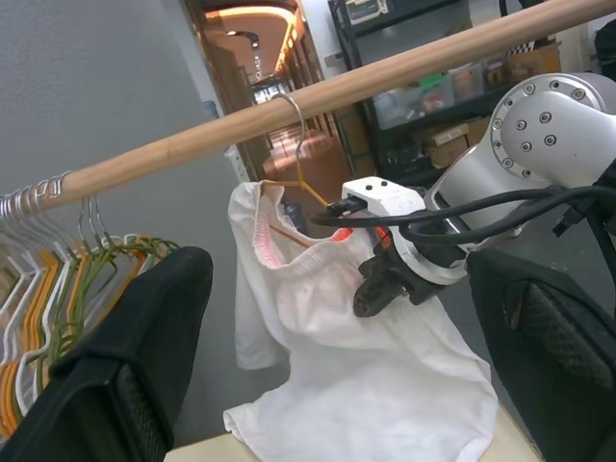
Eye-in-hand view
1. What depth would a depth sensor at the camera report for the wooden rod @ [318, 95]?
Roughly 27.7 cm.
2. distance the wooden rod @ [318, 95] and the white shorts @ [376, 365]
~26.1 cm
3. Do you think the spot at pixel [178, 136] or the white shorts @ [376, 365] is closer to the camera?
It looks like the spot at pixel [178, 136] is nearer.
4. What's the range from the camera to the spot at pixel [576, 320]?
Approximately 6.3 cm.
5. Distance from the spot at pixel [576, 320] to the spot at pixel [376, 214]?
About 22.7 cm apart.
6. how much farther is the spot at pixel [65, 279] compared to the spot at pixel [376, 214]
It's 5.4 cm farther away.
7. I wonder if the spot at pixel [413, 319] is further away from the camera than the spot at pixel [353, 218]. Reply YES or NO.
YES.
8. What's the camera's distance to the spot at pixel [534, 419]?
7.2 cm, roughly.
